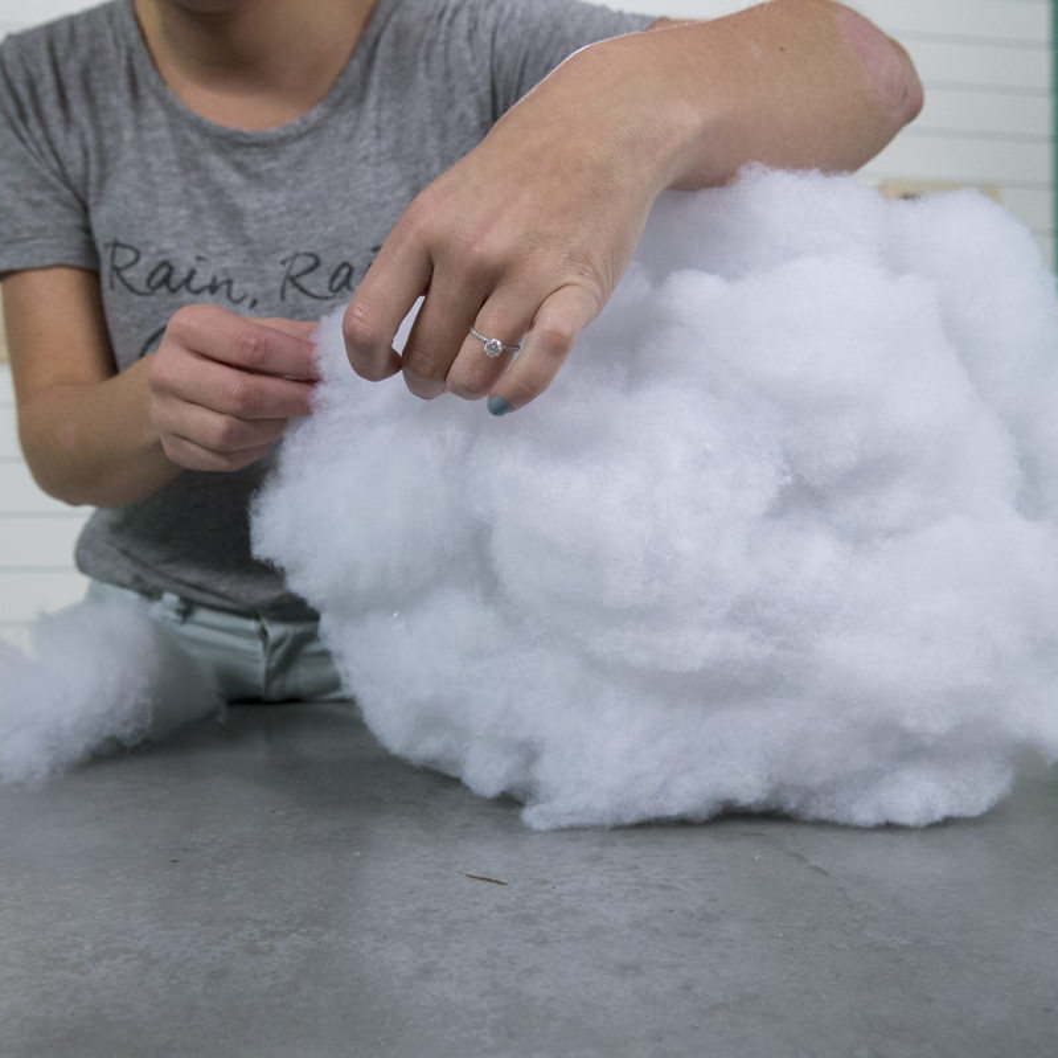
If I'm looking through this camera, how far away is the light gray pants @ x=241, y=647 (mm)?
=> roughly 961 mm
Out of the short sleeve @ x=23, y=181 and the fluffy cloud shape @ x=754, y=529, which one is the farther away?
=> the short sleeve
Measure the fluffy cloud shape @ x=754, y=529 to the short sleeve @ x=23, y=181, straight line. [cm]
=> roughly 58.0 cm
